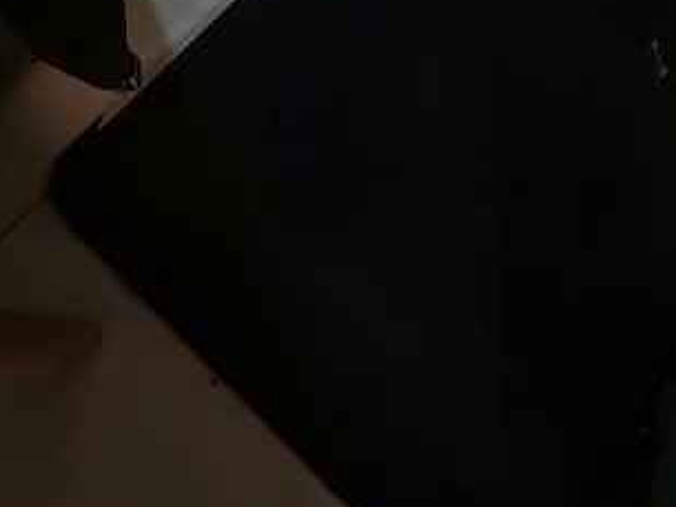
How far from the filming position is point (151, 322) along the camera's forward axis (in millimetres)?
665

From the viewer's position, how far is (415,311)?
2.074ft

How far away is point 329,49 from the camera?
71.7 centimetres

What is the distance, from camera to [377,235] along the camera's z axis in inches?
25.50

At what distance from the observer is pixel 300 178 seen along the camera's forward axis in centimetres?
68.3

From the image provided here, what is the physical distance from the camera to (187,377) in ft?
2.127

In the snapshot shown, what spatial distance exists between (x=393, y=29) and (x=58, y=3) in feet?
2.137

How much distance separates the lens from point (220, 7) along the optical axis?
2.470ft

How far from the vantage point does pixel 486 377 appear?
61.2cm

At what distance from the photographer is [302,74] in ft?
2.341

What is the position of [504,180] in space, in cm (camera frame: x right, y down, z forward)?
(12.3, -5.5, 65.9)

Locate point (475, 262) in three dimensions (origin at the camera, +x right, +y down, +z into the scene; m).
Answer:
(0.098, 0.005, 0.637)

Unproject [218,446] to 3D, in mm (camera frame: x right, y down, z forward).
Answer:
(-84, 134, 629)
